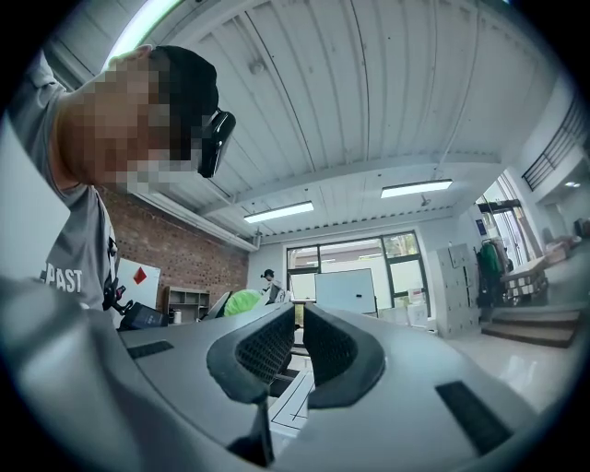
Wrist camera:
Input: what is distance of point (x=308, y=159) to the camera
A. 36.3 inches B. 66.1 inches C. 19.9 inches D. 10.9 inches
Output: B
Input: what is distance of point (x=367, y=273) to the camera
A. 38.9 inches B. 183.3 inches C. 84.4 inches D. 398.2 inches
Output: C
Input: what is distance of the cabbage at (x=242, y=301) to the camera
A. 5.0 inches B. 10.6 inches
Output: B
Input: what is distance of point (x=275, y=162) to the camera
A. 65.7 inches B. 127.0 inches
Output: A
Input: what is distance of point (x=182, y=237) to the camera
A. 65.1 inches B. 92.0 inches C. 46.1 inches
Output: B
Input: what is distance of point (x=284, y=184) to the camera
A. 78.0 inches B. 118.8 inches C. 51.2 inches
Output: A
